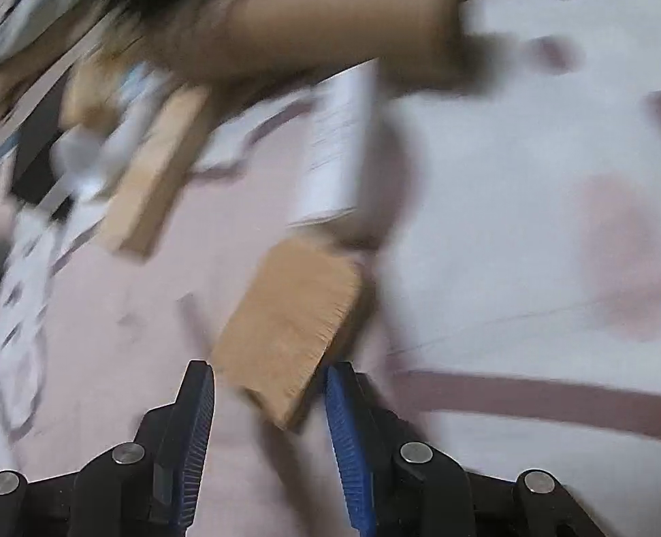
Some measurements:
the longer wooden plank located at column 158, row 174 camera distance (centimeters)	19.9
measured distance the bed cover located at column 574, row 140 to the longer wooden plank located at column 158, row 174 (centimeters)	18.7
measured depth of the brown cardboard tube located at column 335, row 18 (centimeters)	14.0
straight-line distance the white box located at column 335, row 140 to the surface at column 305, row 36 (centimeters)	5.5
